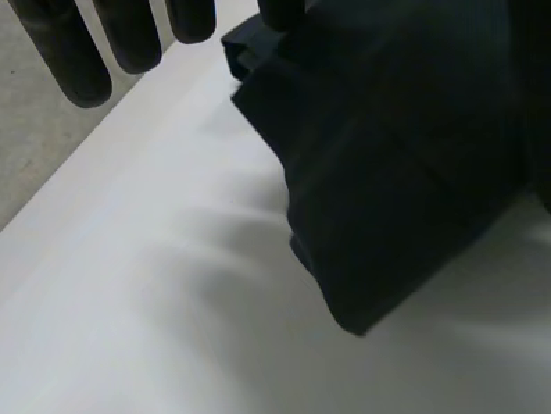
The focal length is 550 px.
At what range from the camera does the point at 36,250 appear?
17.09 inches

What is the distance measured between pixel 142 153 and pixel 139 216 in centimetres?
7.7

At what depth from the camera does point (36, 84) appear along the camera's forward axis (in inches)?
19.76

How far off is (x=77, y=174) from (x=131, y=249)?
15.4 cm

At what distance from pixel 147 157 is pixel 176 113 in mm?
48

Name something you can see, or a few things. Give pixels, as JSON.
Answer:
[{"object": "leg hem", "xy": [312, 211]}]

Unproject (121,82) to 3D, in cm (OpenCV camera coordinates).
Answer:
(-15.7, -12.6, 54.9)

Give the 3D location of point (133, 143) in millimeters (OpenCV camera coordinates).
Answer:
(-121, -54, 465)

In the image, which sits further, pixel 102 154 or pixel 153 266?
pixel 102 154

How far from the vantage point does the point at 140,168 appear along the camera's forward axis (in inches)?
17.04

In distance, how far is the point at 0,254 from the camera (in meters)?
0.463

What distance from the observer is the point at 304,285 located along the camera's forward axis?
271 mm

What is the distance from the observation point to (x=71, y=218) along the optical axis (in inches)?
17.35

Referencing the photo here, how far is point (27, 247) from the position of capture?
0.446 meters

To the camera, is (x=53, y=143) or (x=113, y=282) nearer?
(x=113, y=282)

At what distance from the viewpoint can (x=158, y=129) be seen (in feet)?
1.498

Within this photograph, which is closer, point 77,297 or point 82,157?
point 77,297

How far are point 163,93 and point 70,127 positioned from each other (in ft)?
0.331
